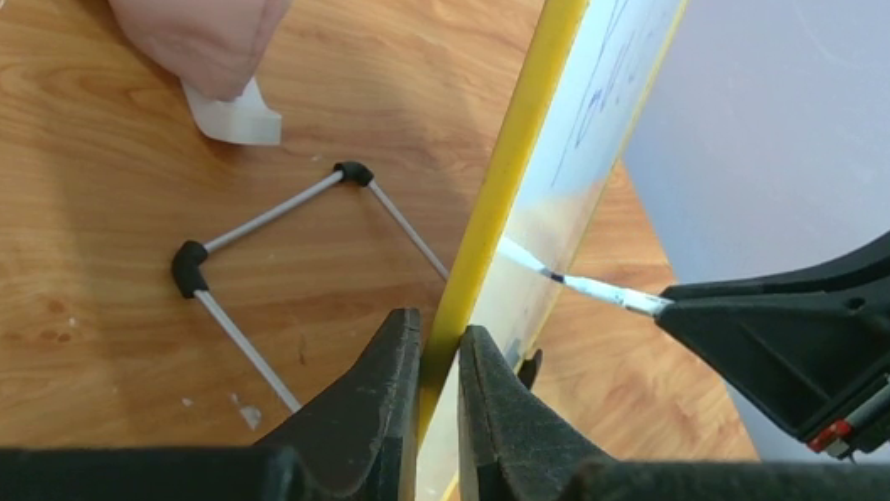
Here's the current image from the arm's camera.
### Which way should the camera pan to bring the marker at (616, 296) to the middle of the frame: left or right?
Right.

### Is the marker at (616, 296) lost if only the right half of the frame is kept?
No.

